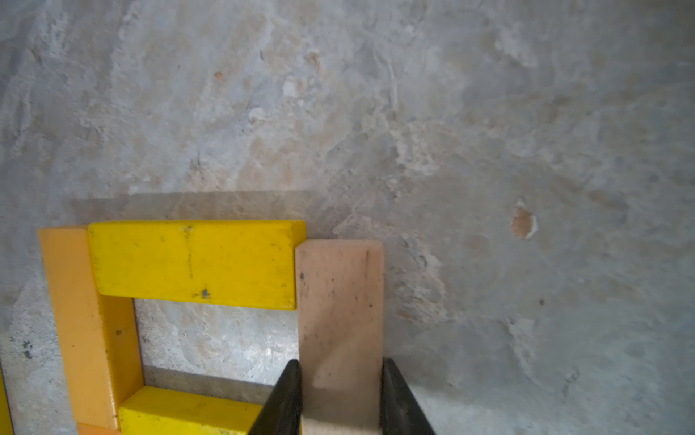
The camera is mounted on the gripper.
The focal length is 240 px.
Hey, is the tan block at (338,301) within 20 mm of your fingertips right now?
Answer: no
